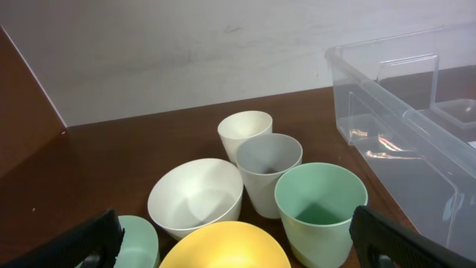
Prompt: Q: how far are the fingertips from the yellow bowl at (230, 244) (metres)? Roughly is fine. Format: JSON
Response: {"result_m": 0.17}

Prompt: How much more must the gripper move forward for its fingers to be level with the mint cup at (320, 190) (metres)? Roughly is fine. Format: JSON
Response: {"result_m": 0.13}

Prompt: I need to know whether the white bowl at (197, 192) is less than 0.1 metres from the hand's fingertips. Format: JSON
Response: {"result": false}

